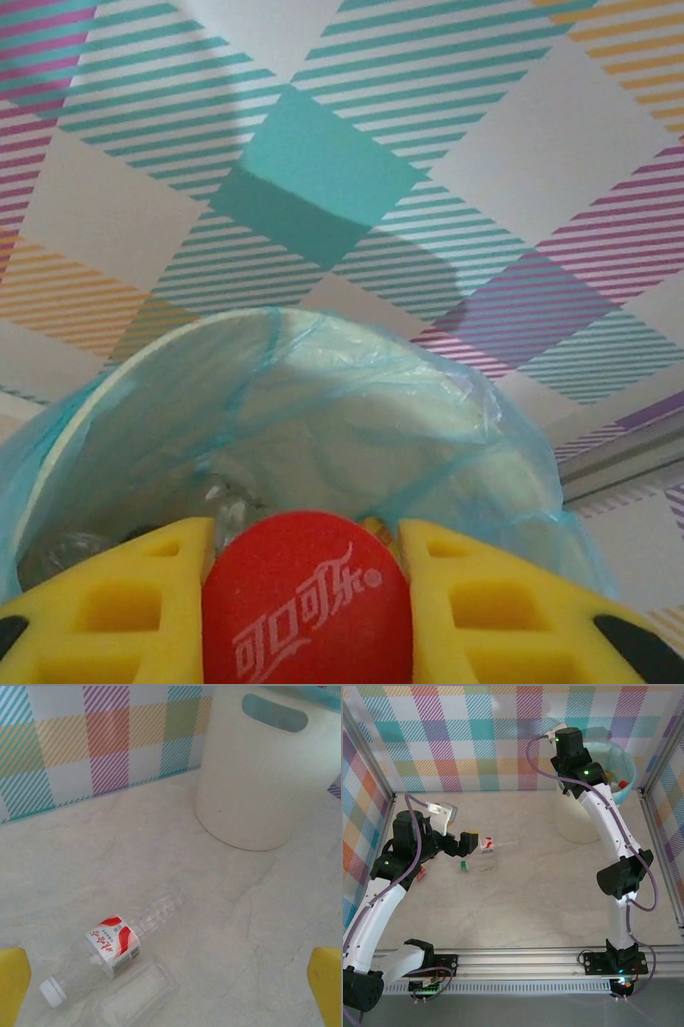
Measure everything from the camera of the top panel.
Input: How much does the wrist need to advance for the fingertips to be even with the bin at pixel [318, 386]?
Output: 18.0 centimeters
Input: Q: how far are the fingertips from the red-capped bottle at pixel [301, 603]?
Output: 2.2 centimeters
